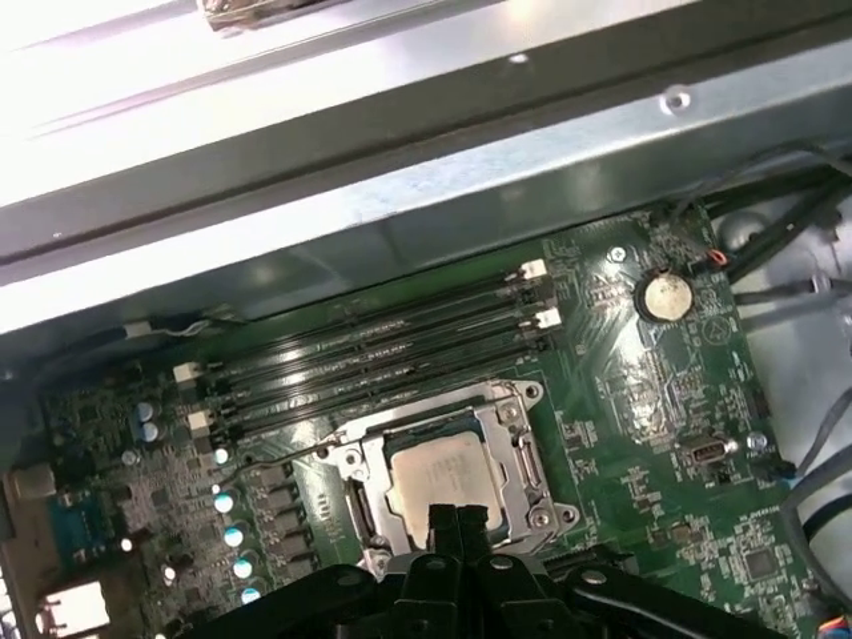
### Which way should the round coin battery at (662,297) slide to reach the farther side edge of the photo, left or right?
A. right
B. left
B. left

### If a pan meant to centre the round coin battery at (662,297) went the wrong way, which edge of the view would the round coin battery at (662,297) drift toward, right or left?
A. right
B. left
A. right

